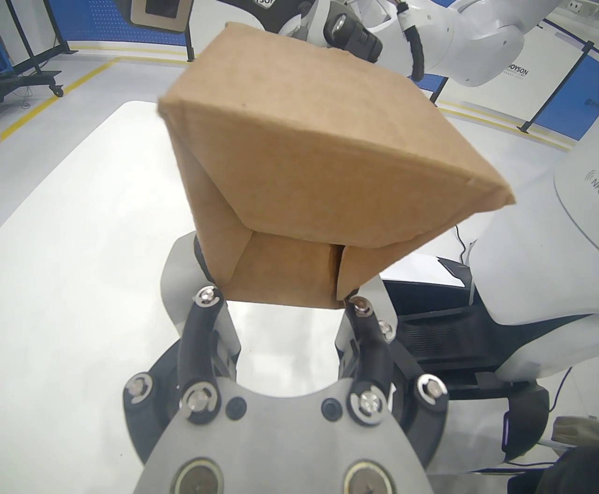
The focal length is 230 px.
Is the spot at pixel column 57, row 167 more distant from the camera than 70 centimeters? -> no
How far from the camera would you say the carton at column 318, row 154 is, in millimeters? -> 47 millimeters
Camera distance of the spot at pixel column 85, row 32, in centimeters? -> 217.3 centimeters
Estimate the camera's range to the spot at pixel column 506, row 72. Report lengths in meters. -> 2.320 meters
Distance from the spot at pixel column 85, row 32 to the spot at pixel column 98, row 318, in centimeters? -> 377.4 centimeters
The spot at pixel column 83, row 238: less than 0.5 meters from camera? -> yes
